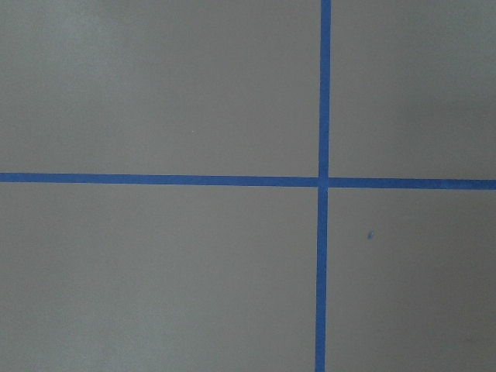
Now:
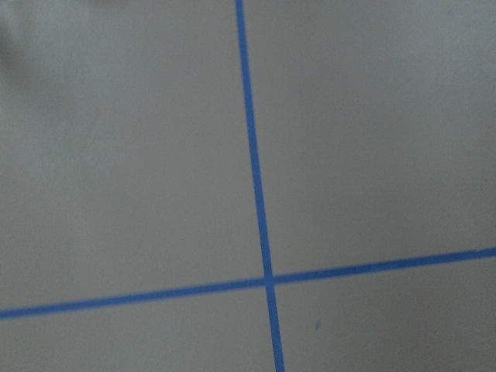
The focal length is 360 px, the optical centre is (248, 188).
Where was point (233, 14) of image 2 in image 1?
out of view
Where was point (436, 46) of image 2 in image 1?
out of view
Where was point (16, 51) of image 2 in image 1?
out of view
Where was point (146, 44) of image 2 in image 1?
out of view
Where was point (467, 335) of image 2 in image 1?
out of view
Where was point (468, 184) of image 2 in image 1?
out of view
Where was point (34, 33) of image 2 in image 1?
out of view
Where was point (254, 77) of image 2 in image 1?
out of view
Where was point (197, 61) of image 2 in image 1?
out of view
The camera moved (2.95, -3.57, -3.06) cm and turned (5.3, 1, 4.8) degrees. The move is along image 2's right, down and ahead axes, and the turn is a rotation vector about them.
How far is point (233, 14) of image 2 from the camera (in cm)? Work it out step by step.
In image 1: out of view, so can't triangulate
Estimated depth ≈ 44.3 cm
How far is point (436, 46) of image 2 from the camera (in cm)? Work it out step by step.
In image 1: out of view, so can't triangulate
Estimated depth ≈ 42.4 cm
